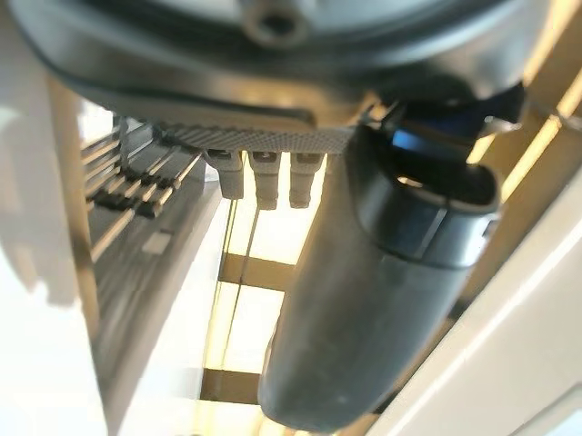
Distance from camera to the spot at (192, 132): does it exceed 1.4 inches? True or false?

True

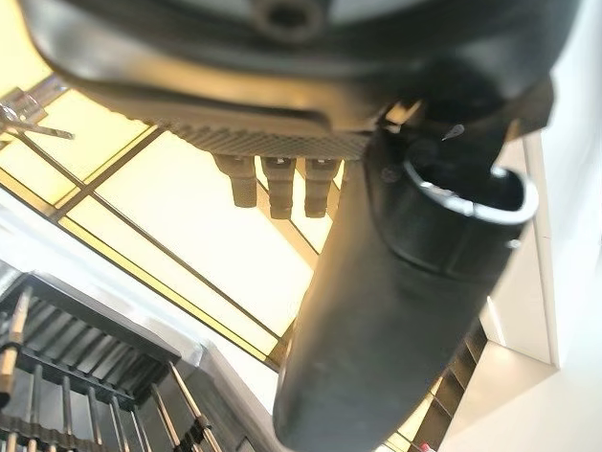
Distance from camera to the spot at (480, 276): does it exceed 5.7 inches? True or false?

False

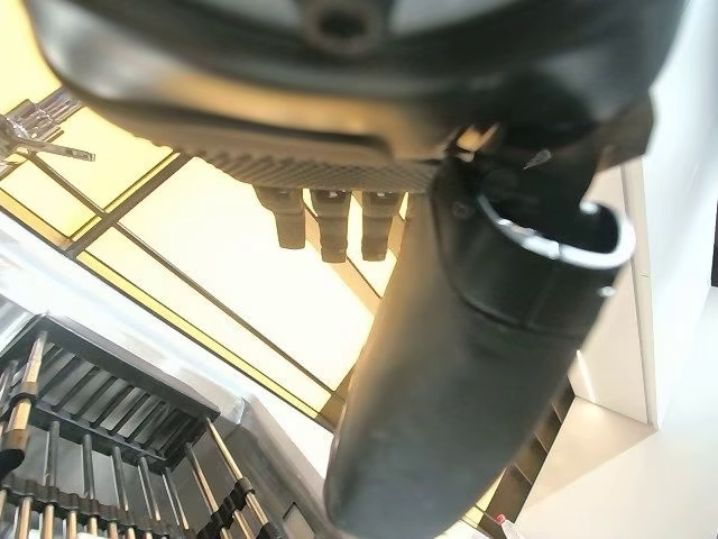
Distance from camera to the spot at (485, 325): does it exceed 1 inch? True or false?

True

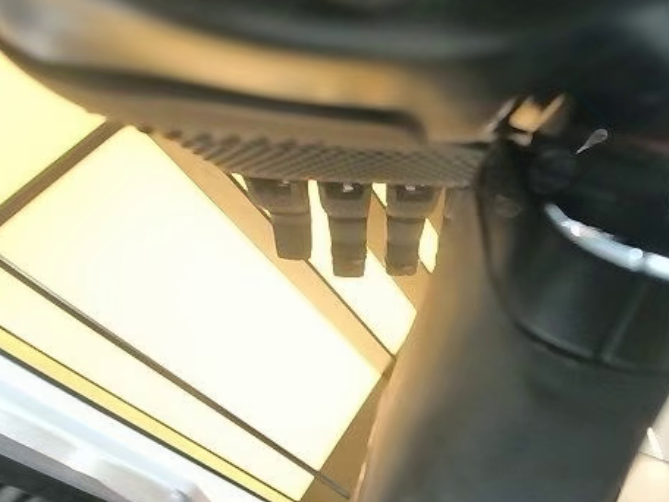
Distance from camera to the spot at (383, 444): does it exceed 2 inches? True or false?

True

